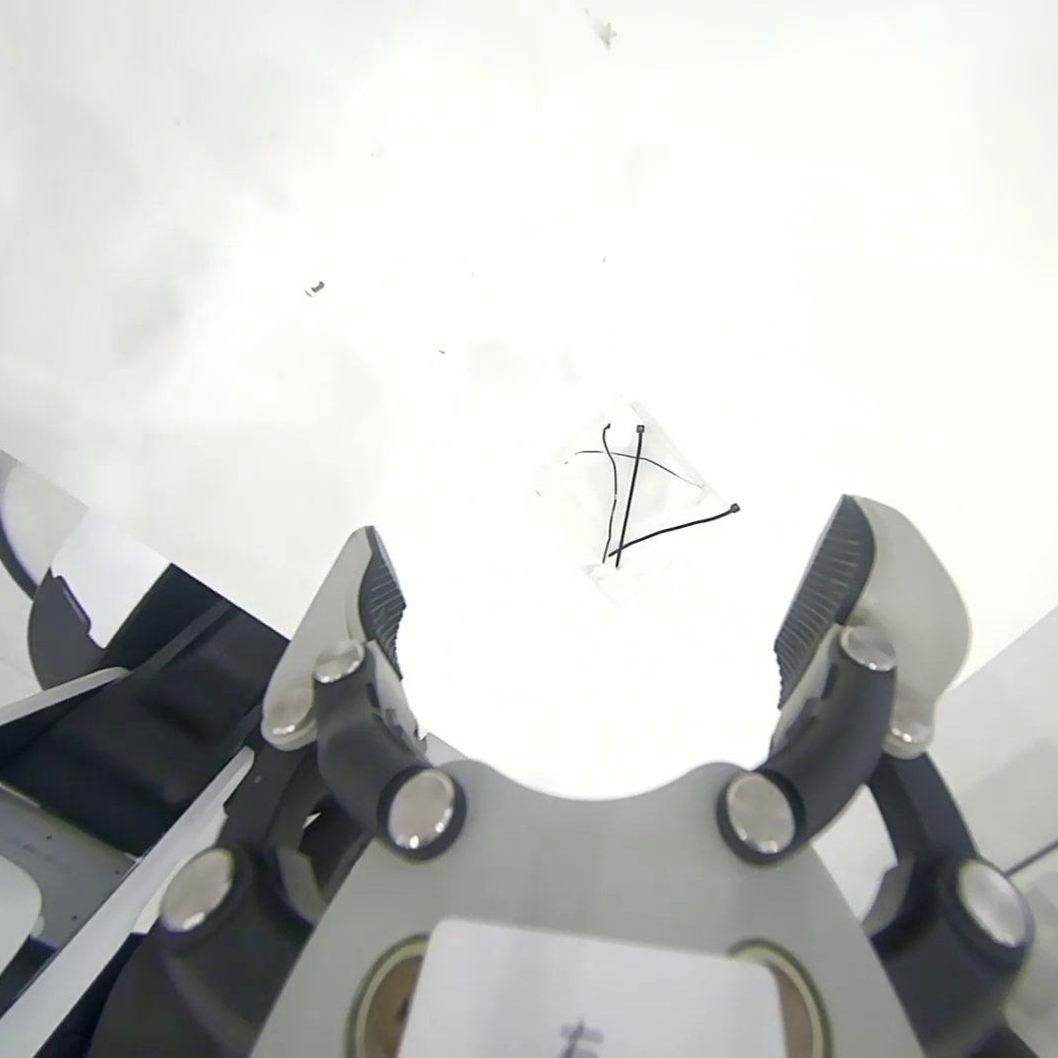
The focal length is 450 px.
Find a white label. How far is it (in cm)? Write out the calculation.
Location: (494, 990)
Opposite edges: (417, 988), (776, 988)
Apparent size = 776 - 417 = 359 px
True size ≈ 3.5 cm
Depth = focal length * true size / apparent size = 450 * 3.5 / 359 = 4.4 cm
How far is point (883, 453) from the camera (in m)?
0.298
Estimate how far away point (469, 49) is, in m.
0.232
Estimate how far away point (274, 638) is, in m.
0.660
